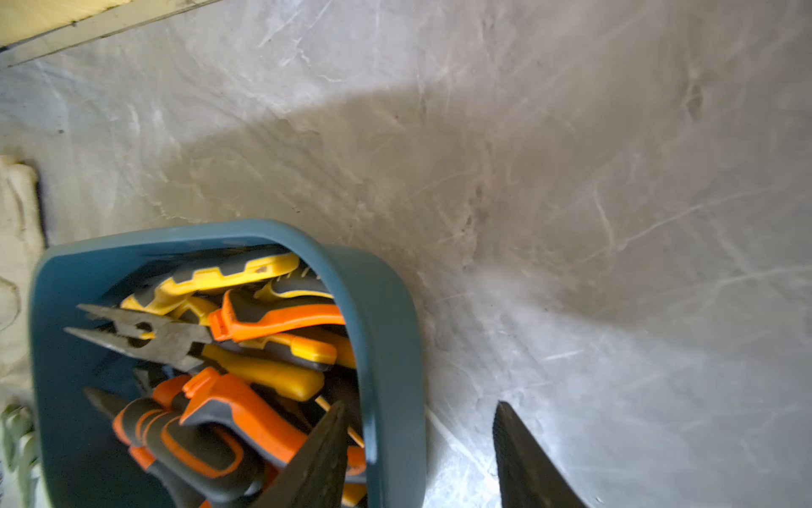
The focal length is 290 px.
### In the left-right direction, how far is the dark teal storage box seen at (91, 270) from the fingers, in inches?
left 6.7 inches

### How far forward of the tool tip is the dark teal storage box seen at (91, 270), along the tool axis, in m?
0.067 metres

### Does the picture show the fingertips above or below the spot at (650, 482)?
above

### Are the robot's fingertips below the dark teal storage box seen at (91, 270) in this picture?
yes

